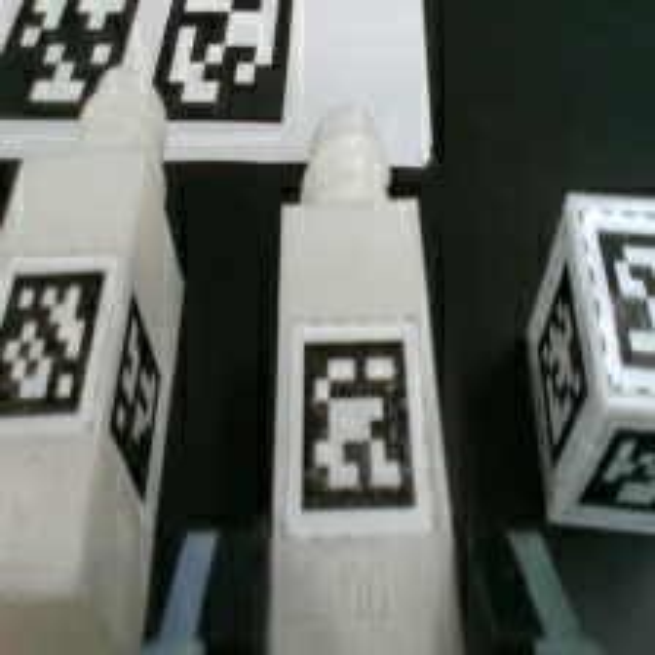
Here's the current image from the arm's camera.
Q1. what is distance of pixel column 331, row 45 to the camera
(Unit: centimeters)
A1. ~17.4 centimetres

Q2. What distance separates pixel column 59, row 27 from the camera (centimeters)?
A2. ~18.1 centimetres

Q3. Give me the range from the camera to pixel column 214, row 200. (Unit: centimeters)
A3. ~14.8 centimetres

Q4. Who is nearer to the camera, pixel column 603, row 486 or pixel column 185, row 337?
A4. pixel column 603, row 486

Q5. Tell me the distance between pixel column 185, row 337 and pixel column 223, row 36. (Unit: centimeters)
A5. ~8.0 centimetres

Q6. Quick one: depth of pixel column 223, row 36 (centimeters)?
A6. ~17.7 centimetres

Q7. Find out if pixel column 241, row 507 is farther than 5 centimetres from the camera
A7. yep

